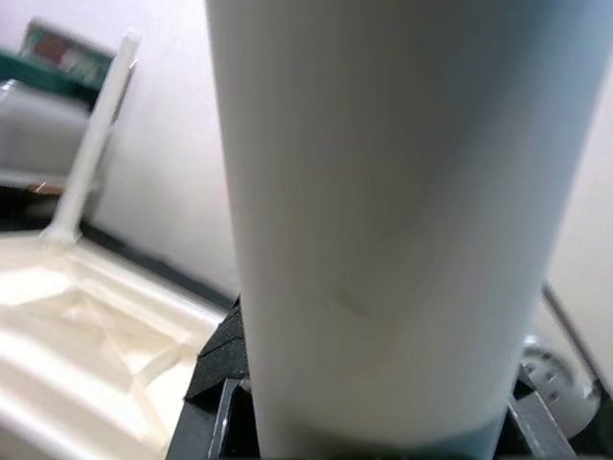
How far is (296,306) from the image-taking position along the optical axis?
0.173ft

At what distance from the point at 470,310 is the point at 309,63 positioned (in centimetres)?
3.6

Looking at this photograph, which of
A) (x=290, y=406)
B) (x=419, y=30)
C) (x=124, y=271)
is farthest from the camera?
(x=124, y=271)

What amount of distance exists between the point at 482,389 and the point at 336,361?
0.023 m

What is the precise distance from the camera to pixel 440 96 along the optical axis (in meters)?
0.040

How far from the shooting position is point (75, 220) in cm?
57.9

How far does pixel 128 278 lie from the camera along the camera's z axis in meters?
0.596

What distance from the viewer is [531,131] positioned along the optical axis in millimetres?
43

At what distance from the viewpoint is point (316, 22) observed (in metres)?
0.039

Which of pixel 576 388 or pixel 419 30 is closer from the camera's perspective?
pixel 419 30

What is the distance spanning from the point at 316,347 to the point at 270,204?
0.070 ft

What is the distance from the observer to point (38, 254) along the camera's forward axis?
0.572m

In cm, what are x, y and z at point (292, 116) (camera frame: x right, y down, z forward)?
(-0.2, -1.3, 4.3)

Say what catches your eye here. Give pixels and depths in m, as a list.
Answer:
- tube [374, 220]: 0.045 m

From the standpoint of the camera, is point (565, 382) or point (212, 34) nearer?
point (212, 34)

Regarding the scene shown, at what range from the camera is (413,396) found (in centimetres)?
5.6

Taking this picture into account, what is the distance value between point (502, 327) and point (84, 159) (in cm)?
63.1

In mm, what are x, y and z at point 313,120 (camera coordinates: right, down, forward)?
(0, -12, 42)
